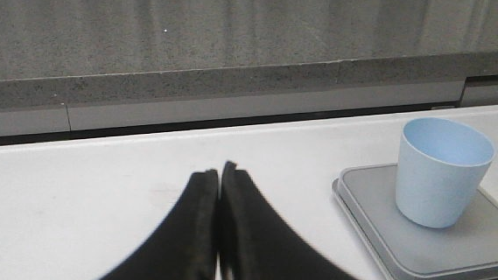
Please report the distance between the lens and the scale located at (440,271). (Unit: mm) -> The scale located at (440,271) sits about 358 millimeters away.
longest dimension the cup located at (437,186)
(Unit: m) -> I'd put the cup located at (437,186) at 0.100 meters.
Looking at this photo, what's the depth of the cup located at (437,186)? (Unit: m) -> Approximately 0.365 meters.
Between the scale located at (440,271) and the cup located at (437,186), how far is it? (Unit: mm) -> My estimate is 69 millimeters.
